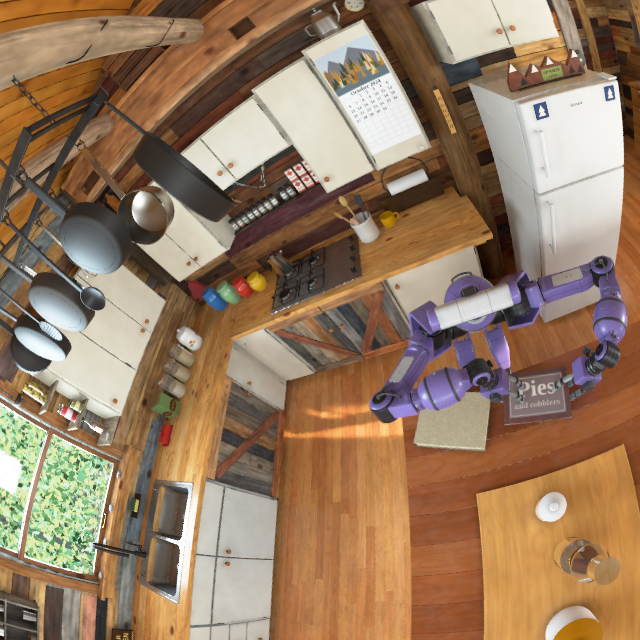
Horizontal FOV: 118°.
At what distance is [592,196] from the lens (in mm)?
1110

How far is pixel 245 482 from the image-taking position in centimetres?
201.5

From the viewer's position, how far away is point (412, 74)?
1326 millimetres

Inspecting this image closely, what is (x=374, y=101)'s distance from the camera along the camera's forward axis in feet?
4.303

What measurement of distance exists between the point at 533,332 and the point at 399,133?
1.693m

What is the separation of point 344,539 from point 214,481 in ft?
3.305

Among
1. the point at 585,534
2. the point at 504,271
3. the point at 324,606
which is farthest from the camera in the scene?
the point at 504,271

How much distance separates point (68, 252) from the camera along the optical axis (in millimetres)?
493

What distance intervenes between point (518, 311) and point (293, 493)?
2171mm

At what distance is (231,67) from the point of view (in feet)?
4.608

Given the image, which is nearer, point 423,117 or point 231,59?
point 231,59

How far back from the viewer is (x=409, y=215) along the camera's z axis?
80.88 inches

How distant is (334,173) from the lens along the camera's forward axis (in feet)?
5.518

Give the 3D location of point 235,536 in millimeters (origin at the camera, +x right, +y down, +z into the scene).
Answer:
(-575, 1472, 1709)

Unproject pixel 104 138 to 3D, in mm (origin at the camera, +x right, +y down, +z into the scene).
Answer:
(-1458, -1228, 1498)

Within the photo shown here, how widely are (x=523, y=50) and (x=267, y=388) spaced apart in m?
3.267

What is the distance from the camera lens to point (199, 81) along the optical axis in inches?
51.67

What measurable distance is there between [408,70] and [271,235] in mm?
1589

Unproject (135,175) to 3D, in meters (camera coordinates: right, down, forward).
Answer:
(-1.432, -1.122, 1.943)

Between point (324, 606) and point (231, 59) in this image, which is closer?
point (231, 59)

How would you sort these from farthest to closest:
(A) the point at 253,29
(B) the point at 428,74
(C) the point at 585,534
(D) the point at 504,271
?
(D) the point at 504,271 > (B) the point at 428,74 > (A) the point at 253,29 > (C) the point at 585,534

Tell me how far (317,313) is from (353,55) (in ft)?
5.356

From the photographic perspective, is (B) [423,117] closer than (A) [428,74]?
No
